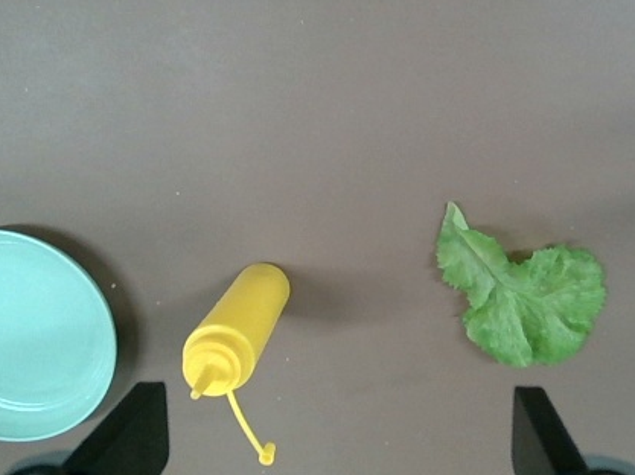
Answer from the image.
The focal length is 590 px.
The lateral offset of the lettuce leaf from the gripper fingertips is 14.5 cm right.
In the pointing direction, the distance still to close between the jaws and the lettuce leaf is 33.9 cm.
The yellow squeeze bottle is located 23.6 cm from the end effector's fingertips.
